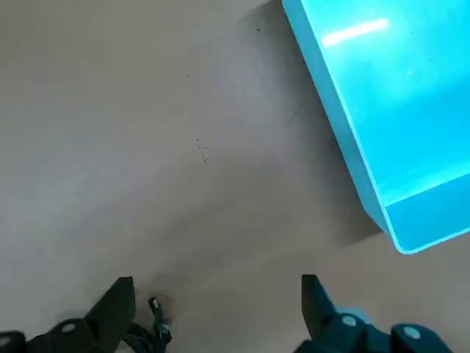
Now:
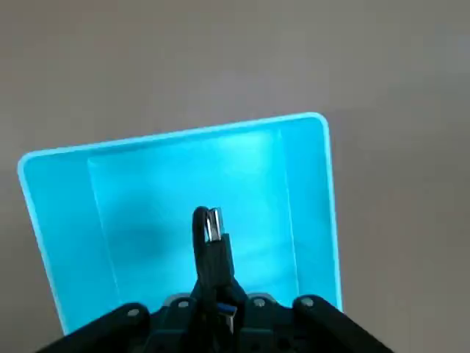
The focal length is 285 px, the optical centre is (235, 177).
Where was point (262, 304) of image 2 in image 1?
on the gripper
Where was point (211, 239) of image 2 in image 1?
moved
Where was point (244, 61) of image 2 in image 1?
out of view
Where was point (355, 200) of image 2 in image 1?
out of view
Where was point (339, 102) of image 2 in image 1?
out of view
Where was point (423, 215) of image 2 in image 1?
out of view
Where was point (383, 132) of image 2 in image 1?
out of view
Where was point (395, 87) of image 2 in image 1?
out of view
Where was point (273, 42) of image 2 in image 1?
out of view
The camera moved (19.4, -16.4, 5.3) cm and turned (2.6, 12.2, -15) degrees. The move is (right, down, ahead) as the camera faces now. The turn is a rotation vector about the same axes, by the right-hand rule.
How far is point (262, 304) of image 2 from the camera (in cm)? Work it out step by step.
Match in image 1: it moves with the camera, so can't triangulate
Depth by eye ≈ 10.7 cm
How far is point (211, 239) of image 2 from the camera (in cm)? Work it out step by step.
Match in image 1: it moved, so can't triangulate
Depth by eye ≈ 14.1 cm
